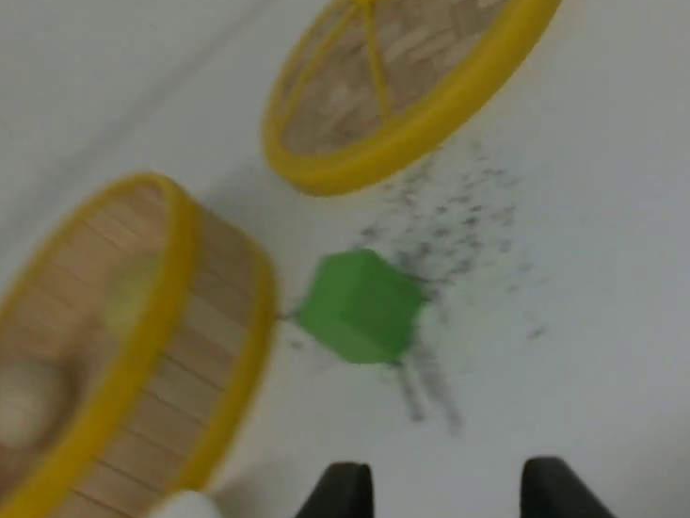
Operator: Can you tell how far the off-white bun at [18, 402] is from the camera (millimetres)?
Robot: 414 mm.
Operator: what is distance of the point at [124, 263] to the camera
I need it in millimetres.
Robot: 465 mm.
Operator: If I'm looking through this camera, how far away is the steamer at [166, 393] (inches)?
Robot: 14.3 in.
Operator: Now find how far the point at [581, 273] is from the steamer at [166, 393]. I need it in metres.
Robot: 0.179 m.
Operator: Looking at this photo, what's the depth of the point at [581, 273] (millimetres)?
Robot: 297 mm.
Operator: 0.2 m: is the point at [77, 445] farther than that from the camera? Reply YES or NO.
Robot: YES.
